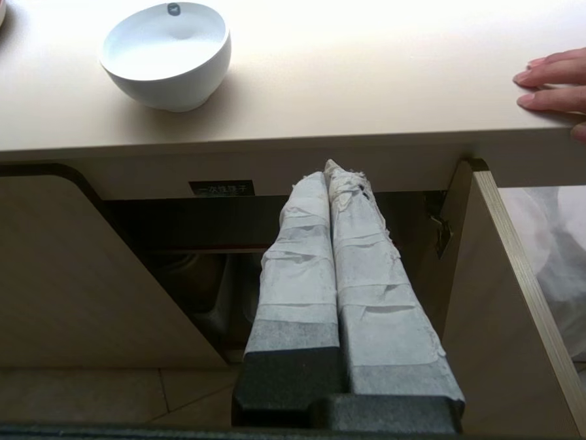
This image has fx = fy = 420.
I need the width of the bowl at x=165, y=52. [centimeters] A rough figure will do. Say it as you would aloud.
Eleven centimetres.
